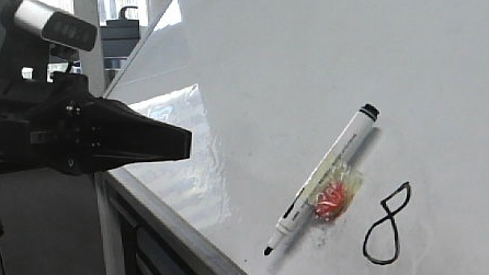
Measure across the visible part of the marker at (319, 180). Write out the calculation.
Real size: about 14.5 cm
Edges: (266, 254), (373, 107)
Size in pixels = sqrt((373 - 266)^2 + (254 - 107)^2) = 182 px
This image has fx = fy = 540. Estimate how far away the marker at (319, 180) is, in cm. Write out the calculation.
Distance from the camera = focal length * real size / size in pixels = 540 * 14.5 / 182 = 43.0 cm
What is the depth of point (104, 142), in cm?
37.6
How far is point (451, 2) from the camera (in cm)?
41.8
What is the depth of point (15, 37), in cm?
38.3
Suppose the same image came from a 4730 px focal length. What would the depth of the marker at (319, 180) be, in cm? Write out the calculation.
Distance from the camera = focal length * real size / size in pixels = 4730 * 14.5 / 182 = 376.8 cm
